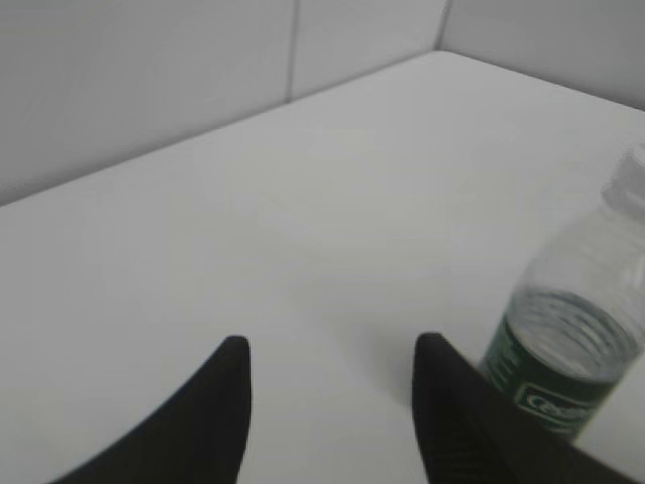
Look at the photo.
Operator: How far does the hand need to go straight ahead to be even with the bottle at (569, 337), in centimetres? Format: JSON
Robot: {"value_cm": 8.1}
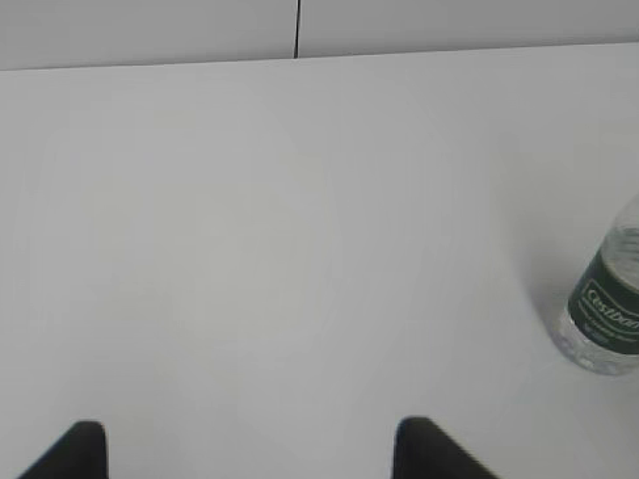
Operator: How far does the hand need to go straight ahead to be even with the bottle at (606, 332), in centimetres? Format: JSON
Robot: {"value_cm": 25.9}
